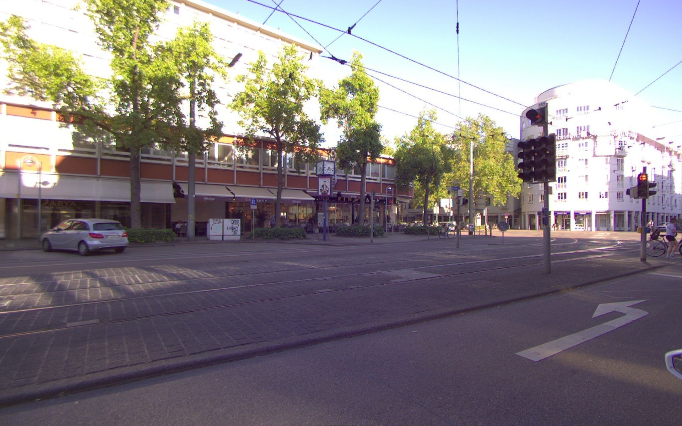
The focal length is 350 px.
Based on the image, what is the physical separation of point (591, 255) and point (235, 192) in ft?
71.9

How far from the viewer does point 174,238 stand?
2231cm

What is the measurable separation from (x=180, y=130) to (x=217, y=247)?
6480 mm

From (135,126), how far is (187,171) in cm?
480

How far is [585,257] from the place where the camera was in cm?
1232

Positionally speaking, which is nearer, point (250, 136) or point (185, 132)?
point (185, 132)

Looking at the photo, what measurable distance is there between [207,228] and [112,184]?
6.98m

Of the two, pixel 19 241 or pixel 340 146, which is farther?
pixel 340 146

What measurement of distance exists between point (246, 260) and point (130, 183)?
1314 centimetres

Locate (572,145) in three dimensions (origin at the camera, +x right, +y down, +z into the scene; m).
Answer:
(40.13, -11.87, 61.21)

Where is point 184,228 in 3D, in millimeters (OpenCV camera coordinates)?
(-10151, 823, 22381)

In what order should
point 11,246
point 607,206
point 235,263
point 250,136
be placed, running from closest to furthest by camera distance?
point 235,263 < point 11,246 < point 250,136 < point 607,206

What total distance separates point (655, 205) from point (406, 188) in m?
69.0

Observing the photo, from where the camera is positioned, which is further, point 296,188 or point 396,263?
point 296,188

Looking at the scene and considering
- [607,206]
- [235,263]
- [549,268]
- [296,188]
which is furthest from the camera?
[607,206]

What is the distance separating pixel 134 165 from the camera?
67.0 feet

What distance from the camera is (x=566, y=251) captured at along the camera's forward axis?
1464 cm

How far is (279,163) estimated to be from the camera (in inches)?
1039

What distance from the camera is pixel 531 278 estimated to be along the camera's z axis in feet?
26.4

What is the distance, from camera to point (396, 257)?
12.3 m

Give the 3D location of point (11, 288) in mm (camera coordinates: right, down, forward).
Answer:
(-6431, 1354, 6776)

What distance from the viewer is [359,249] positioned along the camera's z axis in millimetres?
16919

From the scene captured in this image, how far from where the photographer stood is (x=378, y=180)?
3726 centimetres
